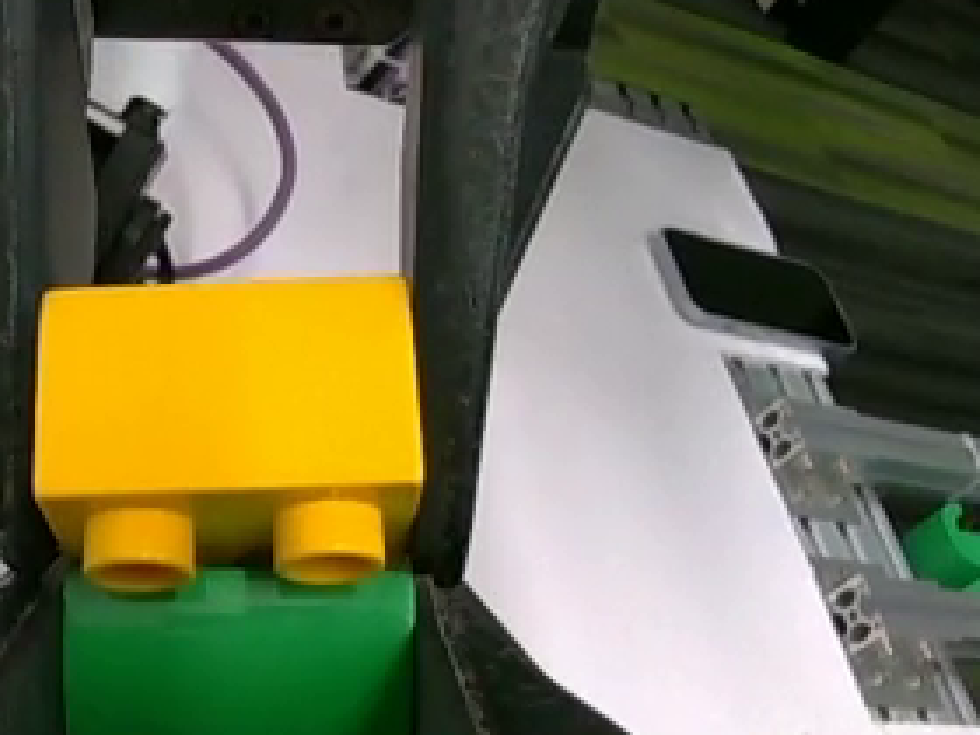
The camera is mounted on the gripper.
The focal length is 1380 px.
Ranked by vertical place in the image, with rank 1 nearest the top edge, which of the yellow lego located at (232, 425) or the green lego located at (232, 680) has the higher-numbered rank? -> The green lego
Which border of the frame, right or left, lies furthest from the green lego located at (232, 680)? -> Right
